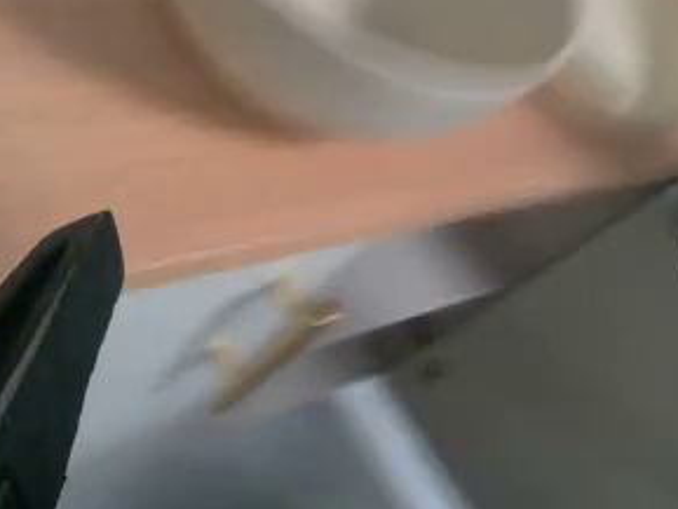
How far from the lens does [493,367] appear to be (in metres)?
0.885

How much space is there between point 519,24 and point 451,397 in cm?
73.1

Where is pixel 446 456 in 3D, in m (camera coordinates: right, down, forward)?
(0.143, 0.268, 1.003)

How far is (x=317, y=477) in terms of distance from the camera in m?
1.072

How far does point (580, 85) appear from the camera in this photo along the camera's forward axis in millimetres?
382

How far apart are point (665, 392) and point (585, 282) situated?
0.129m

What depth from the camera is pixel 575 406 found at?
808mm

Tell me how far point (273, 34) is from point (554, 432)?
72.3 cm

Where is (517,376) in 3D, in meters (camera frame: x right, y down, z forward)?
(0.202, 0.139, 0.858)

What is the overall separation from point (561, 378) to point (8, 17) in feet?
2.274

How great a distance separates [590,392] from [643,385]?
7.0 centimetres

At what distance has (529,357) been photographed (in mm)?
835

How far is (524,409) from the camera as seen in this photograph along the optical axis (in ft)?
2.848

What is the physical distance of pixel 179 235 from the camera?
0.758ft

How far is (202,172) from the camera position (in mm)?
247

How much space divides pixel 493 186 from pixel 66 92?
0.165 meters

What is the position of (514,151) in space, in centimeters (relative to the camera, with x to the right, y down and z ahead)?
(7.6, -4.4, 32.8)

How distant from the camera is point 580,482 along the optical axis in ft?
2.717
